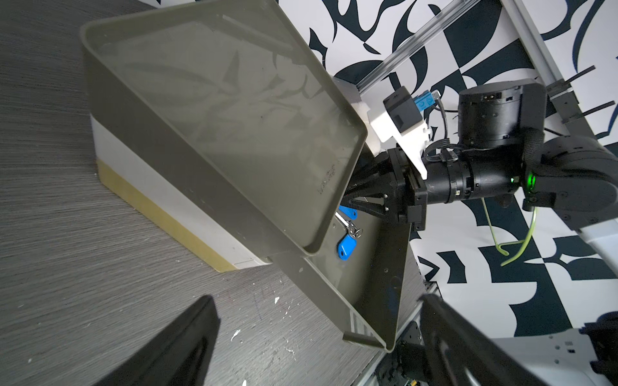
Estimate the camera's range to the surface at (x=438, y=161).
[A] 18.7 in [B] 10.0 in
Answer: B
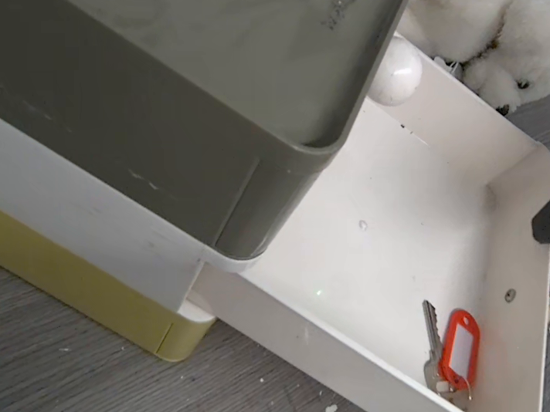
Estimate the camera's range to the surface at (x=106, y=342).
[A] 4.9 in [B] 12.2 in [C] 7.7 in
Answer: B
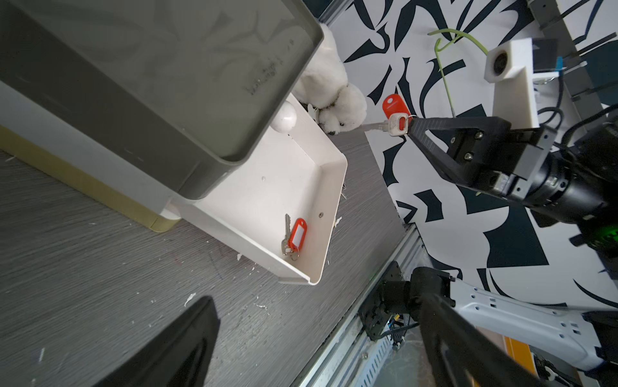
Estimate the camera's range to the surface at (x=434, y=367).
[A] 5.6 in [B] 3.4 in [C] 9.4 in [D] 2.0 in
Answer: B
